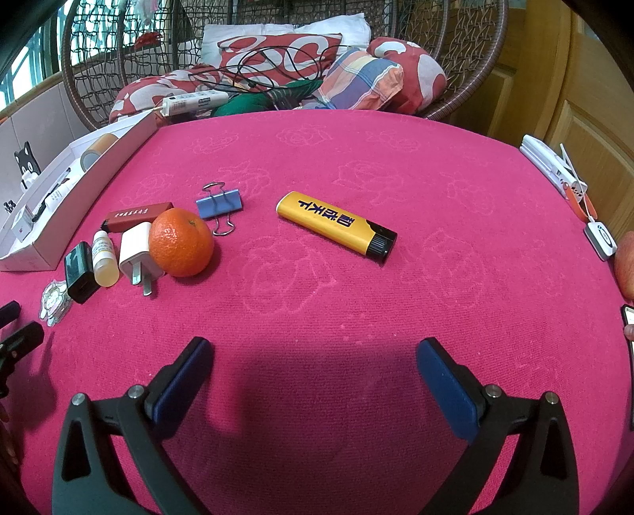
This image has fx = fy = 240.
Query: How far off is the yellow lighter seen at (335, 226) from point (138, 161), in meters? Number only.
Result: 0.290
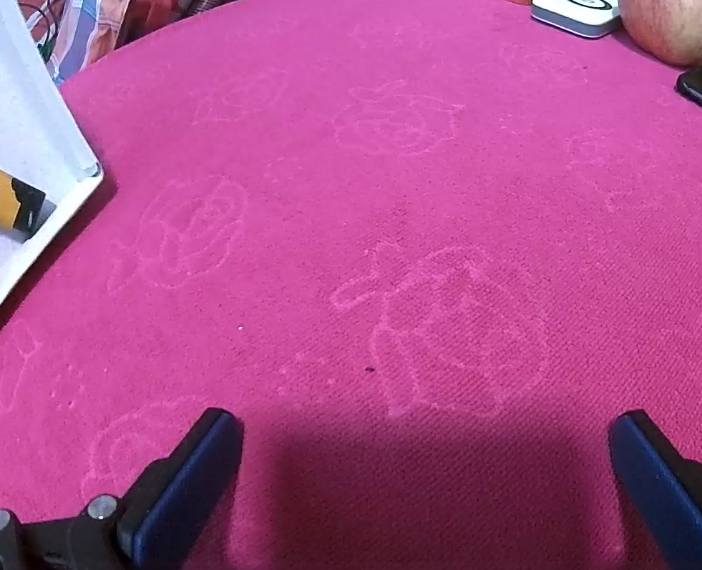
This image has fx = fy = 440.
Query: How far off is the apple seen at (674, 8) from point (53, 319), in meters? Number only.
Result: 0.378
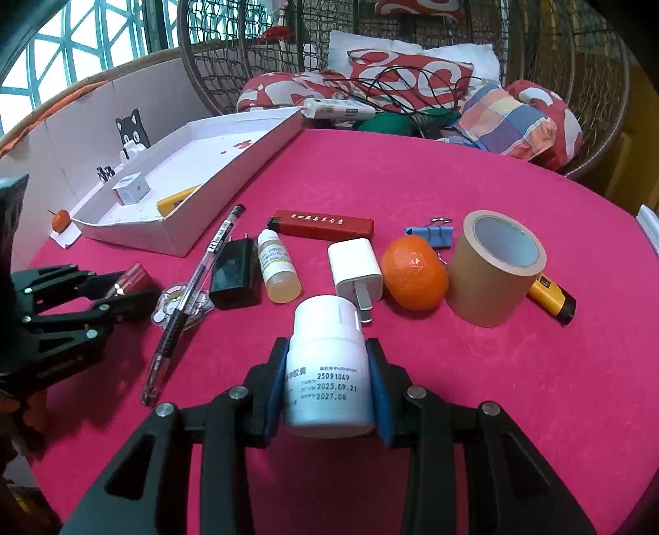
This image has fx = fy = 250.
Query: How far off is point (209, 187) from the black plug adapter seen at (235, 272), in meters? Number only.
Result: 0.100
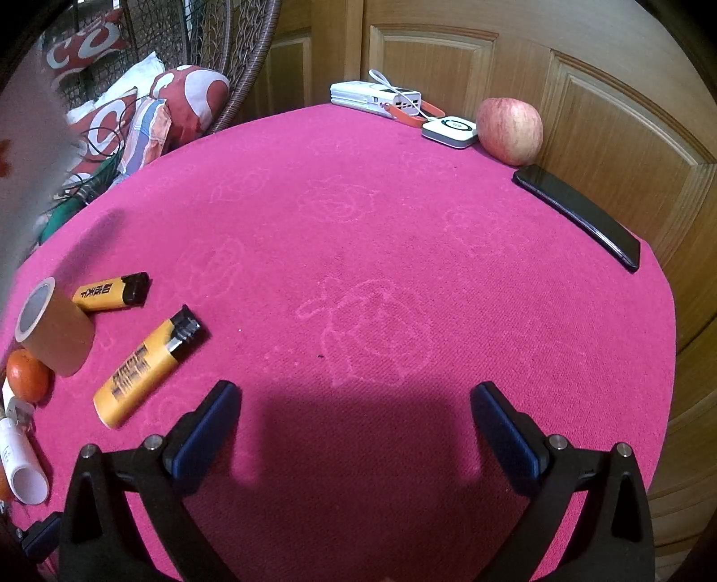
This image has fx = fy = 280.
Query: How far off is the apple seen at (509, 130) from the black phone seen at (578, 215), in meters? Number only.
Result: 0.114
